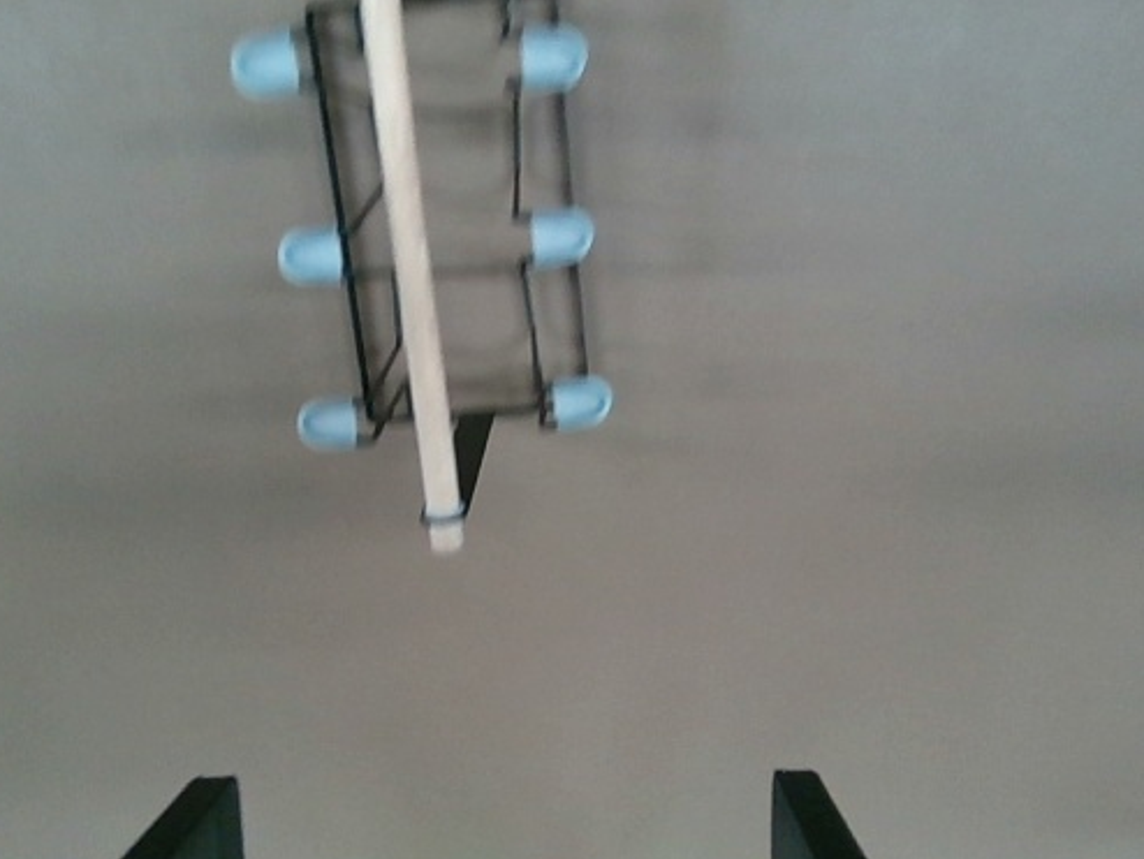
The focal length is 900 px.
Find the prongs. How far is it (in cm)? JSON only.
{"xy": [554, 59], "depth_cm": 34.3}
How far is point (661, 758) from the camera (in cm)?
61.3
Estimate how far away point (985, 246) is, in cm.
50.8
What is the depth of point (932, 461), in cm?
54.8
